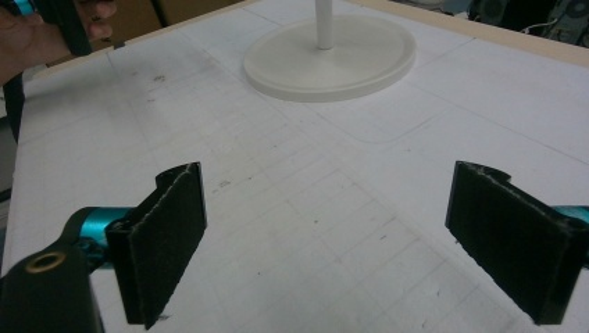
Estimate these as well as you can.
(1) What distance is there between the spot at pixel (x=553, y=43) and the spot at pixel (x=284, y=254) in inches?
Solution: 14.3
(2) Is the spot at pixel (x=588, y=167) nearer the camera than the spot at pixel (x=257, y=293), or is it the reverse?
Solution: spot at pixel (x=257, y=293)
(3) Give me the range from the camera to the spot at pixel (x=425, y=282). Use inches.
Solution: 6.5
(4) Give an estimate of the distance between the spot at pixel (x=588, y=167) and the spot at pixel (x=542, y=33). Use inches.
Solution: 62.5
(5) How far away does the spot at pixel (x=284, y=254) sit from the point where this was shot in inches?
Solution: 7.5
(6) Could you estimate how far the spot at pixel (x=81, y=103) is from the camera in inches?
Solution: 15.1
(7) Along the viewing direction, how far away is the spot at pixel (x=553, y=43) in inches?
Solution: 12.6
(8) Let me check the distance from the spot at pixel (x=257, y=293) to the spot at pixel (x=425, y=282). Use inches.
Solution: 3.7
